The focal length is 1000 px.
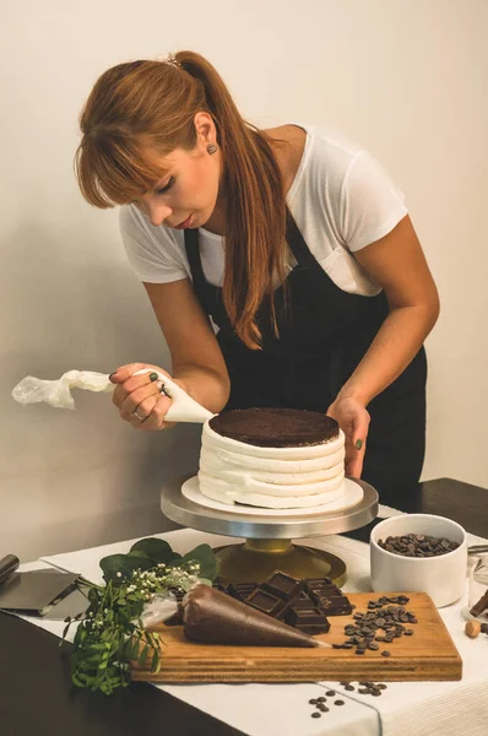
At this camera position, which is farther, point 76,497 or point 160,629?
point 76,497

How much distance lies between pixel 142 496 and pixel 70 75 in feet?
3.21

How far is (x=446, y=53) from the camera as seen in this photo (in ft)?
9.41

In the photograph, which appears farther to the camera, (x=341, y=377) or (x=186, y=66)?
(x=341, y=377)

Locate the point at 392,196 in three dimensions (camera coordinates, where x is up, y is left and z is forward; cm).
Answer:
(32, -28, 188)

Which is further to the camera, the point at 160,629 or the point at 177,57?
the point at 177,57

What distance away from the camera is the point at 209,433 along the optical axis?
1.52m

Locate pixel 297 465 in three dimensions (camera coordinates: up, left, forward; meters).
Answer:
(-0.14, -0.08, 1.46)

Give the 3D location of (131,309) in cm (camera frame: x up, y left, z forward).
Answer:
(13, 26, 231)

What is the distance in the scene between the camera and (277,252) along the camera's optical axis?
1.87 meters

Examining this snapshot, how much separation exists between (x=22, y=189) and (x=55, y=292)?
229mm

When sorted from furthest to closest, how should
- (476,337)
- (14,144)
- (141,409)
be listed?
(476,337), (14,144), (141,409)

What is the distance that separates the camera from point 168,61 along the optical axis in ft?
5.67

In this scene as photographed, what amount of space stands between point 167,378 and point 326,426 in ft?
1.01

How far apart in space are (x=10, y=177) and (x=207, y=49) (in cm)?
60

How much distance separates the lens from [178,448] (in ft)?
8.05

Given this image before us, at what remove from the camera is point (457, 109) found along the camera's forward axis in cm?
292

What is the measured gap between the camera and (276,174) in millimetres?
1836

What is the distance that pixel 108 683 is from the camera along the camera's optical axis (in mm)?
1166

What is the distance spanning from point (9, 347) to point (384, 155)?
47.9 inches

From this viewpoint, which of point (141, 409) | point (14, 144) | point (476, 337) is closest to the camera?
point (141, 409)

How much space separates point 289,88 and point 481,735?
1737 mm

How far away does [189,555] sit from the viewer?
142cm
